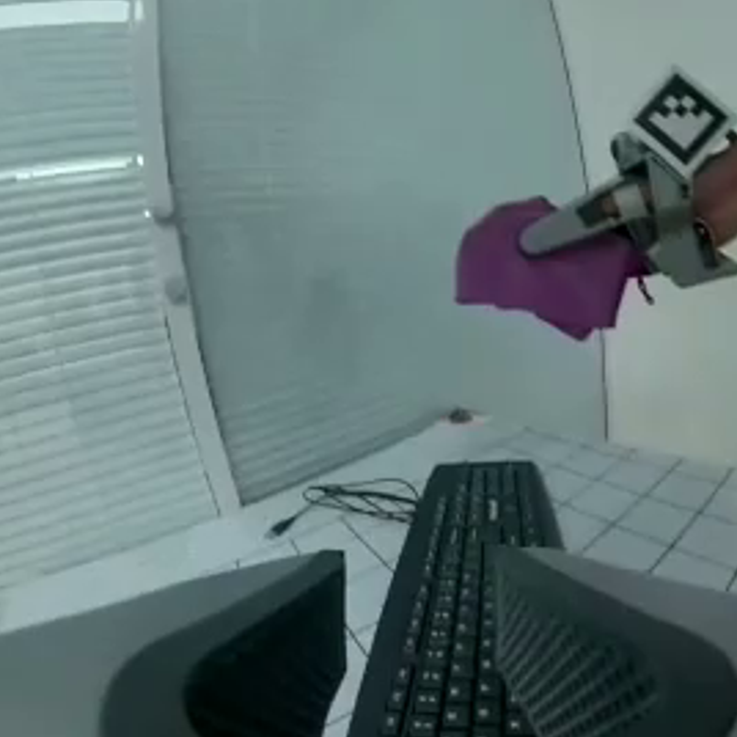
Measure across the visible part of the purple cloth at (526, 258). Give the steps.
True size ≈ 14.8 cm
Edges: (462, 239), (623, 287)
Apparent size = √((623 - 462)² + (287 - 239)²) = 168 px
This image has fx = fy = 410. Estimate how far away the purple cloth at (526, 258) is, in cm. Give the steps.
Depth = focal length · true size / apparent size = 410 · 14.8 / 168 = 36.1 cm
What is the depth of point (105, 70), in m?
0.440
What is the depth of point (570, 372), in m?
1.114
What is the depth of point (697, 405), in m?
0.983
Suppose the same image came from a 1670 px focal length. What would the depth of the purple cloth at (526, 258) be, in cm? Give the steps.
Depth = focal length · true size / apparent size = 1670 · 14.8 / 168 = 147.1 cm
